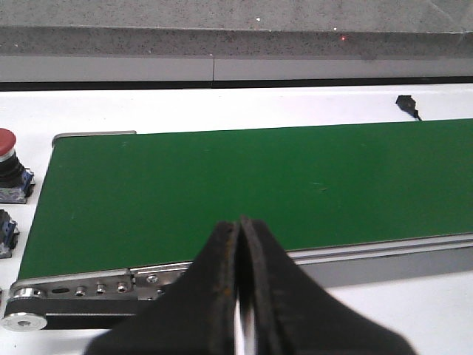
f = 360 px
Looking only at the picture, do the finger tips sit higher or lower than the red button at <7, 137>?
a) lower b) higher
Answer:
a
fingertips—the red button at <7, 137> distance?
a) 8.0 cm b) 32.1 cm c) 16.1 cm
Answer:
b
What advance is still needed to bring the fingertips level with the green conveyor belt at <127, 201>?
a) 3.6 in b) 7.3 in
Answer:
b
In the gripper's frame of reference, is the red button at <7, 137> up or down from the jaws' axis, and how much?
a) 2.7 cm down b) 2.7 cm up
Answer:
a
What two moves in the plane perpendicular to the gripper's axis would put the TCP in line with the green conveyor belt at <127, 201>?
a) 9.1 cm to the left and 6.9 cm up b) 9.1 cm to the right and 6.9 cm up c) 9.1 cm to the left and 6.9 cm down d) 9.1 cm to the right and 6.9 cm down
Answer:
c
